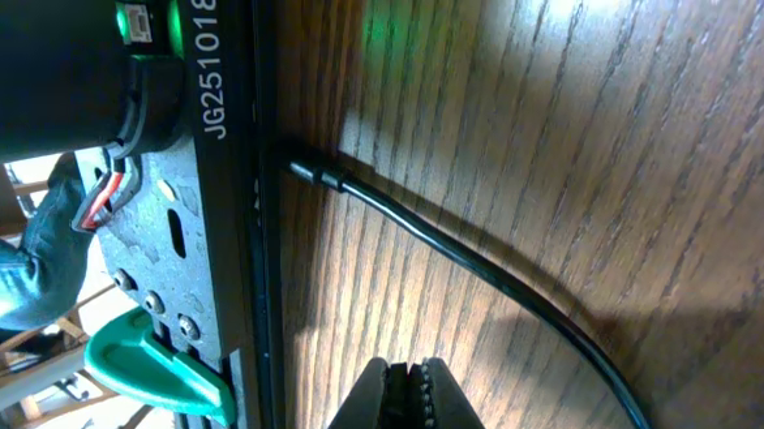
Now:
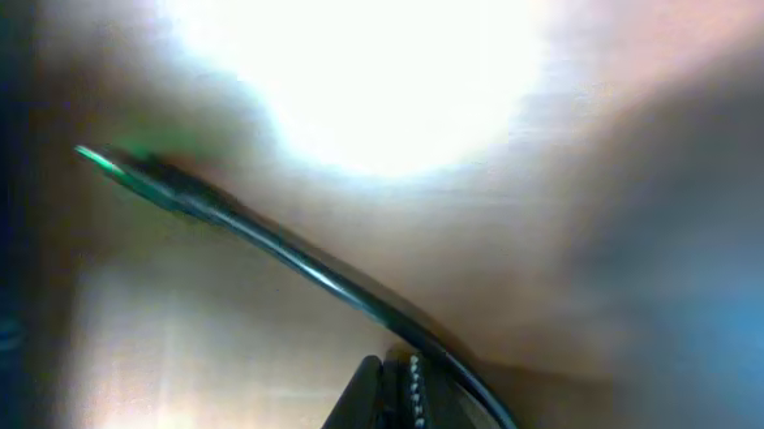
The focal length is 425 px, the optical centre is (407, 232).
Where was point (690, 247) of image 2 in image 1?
out of view
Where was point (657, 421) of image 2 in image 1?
out of view
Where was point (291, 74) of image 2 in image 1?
out of view
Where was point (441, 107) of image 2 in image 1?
out of view
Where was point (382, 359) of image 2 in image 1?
on the gripper
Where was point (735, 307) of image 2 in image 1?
out of view
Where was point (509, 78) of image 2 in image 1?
out of view
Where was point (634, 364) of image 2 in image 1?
out of view
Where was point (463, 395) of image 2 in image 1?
on the gripper
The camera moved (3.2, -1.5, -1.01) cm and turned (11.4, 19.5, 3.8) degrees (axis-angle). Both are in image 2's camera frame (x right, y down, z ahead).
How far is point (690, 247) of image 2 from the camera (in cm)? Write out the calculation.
Same point in image 1: out of view, so can't triangulate
Depth ≈ 7.6 cm
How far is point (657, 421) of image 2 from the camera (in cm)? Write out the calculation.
Same point in image 1: out of view, so can't triangulate
Depth ≈ 8.4 cm
